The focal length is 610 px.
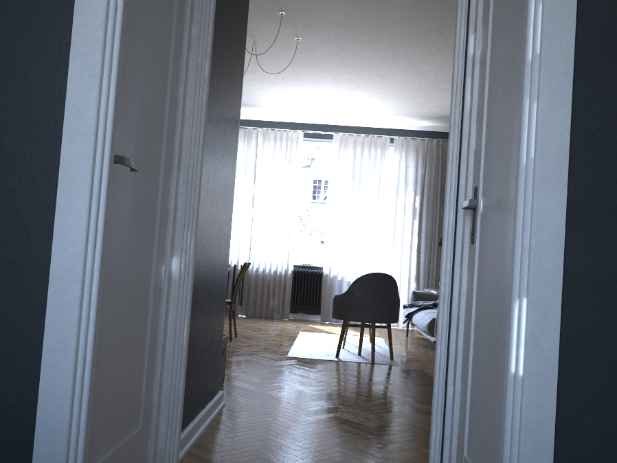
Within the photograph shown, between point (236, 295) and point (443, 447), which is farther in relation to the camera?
point (236, 295)

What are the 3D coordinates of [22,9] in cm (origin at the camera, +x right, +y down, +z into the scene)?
(-69, -54, 149)

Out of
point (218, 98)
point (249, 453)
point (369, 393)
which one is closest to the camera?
point (249, 453)

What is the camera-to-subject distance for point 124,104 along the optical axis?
1799mm

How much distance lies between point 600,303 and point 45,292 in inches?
51.0

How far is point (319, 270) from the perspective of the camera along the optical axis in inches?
358

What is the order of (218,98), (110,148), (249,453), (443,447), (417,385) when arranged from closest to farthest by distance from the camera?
(110,148) < (443,447) < (249,453) < (218,98) < (417,385)

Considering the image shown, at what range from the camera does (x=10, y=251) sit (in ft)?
4.79

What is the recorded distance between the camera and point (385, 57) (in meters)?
6.22

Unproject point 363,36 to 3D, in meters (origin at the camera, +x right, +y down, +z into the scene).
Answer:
(0.52, -1.83, 5.71)

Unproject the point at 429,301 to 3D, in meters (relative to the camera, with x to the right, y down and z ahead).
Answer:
(1.45, 0.84, 7.25)

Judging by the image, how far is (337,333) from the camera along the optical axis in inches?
297

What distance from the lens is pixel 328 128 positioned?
362 inches

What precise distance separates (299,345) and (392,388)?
6.43 ft

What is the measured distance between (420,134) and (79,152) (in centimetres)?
809

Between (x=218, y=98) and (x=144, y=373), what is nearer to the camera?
(x=144, y=373)

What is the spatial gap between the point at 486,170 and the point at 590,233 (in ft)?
2.42

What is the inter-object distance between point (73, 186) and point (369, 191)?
7604 millimetres

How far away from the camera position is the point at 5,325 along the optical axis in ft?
4.76

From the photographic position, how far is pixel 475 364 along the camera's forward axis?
2.07 metres

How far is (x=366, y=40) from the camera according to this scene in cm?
581

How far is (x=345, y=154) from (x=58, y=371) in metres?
7.74

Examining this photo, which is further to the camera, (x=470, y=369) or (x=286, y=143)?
(x=286, y=143)
